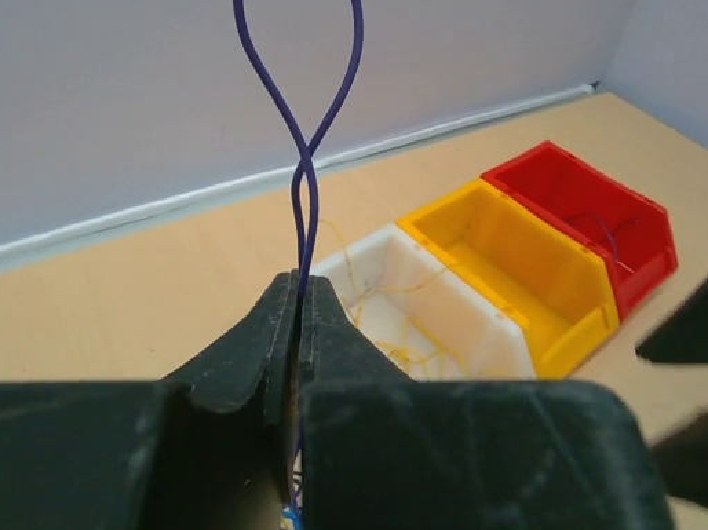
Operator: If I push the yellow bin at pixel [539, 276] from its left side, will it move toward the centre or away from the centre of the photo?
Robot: away from the centre
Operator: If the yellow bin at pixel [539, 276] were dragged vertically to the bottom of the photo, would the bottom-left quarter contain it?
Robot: no
